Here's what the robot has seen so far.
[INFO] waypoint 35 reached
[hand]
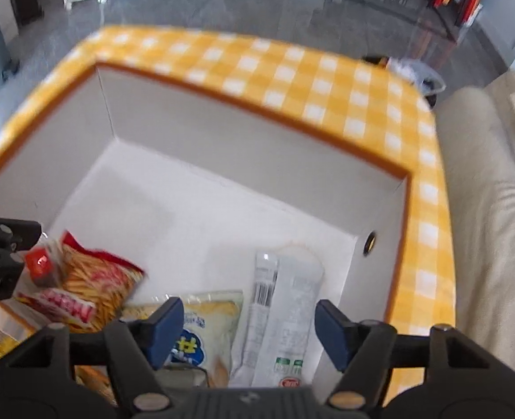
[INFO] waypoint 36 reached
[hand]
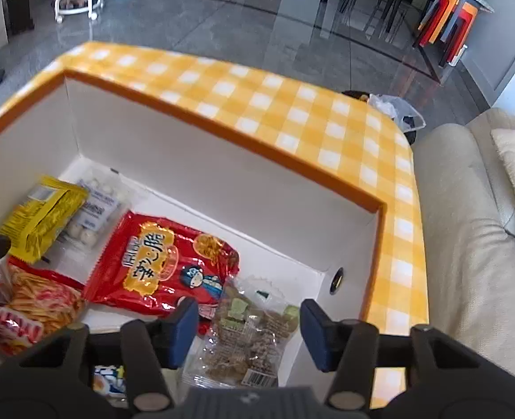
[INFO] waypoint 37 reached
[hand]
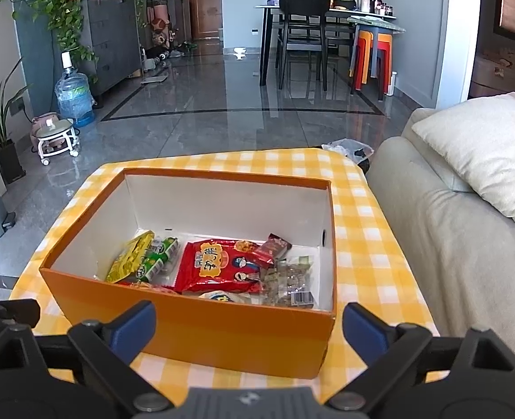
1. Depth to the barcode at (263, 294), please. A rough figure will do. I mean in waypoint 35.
approximately 11 inches
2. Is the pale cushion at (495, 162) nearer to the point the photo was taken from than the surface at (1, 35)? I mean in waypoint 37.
yep
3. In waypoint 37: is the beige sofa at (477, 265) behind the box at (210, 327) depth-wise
yep
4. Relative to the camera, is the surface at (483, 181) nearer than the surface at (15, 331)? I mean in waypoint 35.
nope
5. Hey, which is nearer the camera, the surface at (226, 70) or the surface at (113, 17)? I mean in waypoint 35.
the surface at (226, 70)
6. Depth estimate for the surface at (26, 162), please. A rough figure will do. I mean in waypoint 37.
approximately 69 inches
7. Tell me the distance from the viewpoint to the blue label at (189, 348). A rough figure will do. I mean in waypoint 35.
approximately 8 inches
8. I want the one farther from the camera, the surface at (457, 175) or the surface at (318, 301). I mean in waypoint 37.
the surface at (457, 175)
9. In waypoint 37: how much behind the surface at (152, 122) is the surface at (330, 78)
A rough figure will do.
approximately 40 inches
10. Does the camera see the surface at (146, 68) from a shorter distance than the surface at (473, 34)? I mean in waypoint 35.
yep
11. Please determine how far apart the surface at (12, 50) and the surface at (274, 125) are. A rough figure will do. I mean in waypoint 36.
approximately 59 inches
